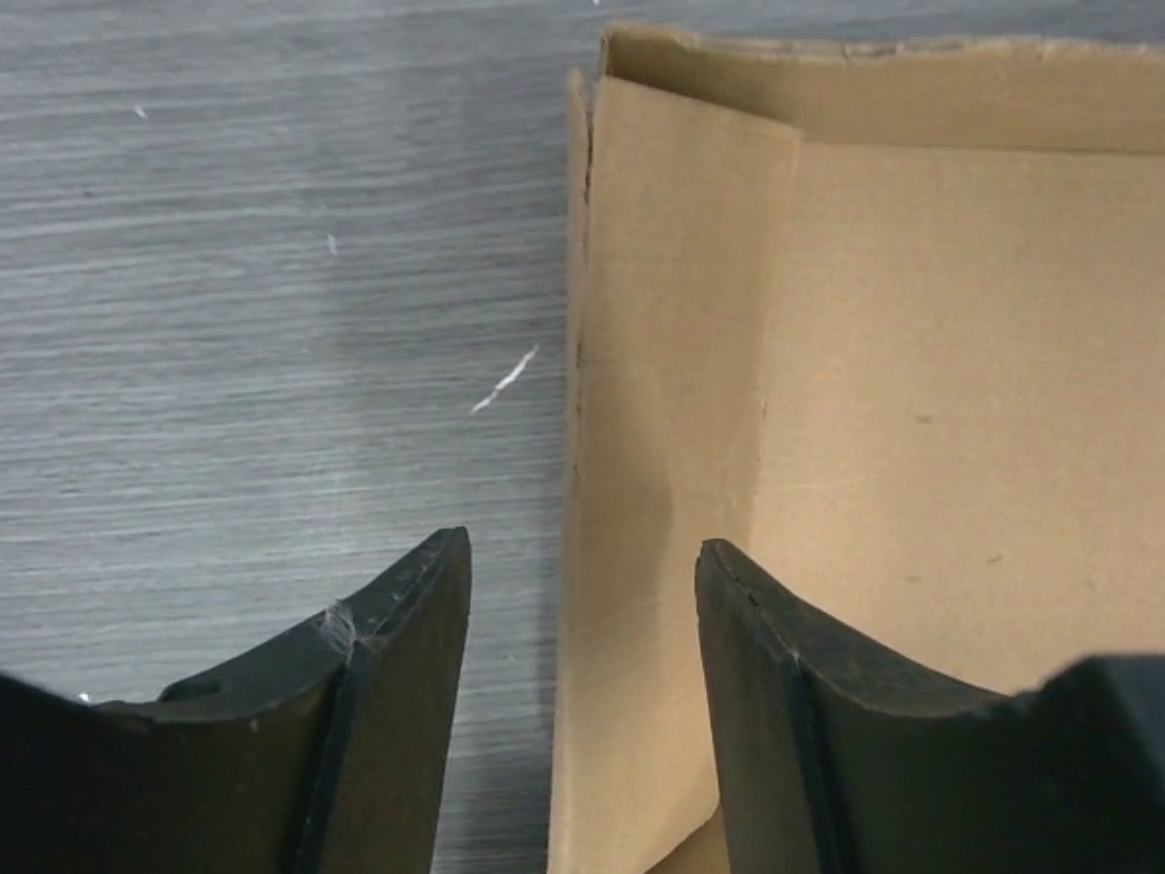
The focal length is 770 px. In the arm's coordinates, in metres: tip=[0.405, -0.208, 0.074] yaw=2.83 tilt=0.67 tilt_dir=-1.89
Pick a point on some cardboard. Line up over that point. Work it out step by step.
Cardboard: pixel (890, 283)
Going straight down, the gripper lands at: (575, 541)
Offset right in the image ~ 0.080 m
Offset up in the image ~ 0.050 m
Image right, in the arm's axes = (cos(yaw), sin(yaw)) = (cos(2.83), sin(2.83)) = (-0.952, 0.307)
Image up, in the arm's axes = (-sin(yaw), cos(yaw)) = (-0.307, -0.952)
Move = offset right * image right + offset up * image up = 0.080 * (-0.952, 0.307) + 0.050 * (-0.307, -0.952) = (-0.092, -0.023) m
New position = tip + move = (0.405, -0.208) + (-0.092, -0.023) = (0.313, -0.231) m
Length of the move = sqrt((-0.092)**2 + (-0.023)**2) = 0.095 m
Lined up to begin with (within 0.02 m)? 0.095 >= 0.02, so no
